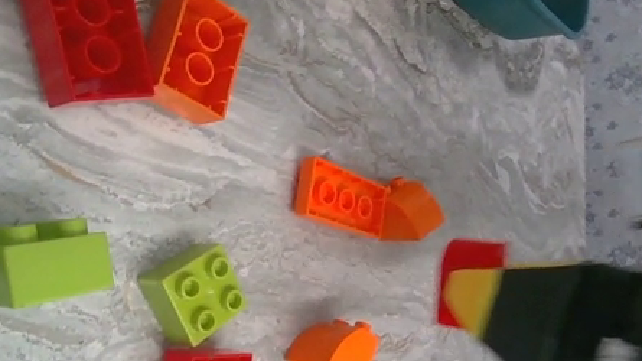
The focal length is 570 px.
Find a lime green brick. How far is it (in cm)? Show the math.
Pixel: (194, 295)
Opposite edges: (156, 315), (234, 275)
Apparent span = √((234 − 156)² + (315 − 275)²) = 88 px
Real span ≈ 3.5 cm
Depth = focal length × real span ÷ apparent span = 570 × 3.5 ÷ 88 = 22.7 cm
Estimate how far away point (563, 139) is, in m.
0.625
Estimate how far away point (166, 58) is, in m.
0.216
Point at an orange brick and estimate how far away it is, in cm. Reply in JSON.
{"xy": [196, 39], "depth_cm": 22.8}
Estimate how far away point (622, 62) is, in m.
0.730
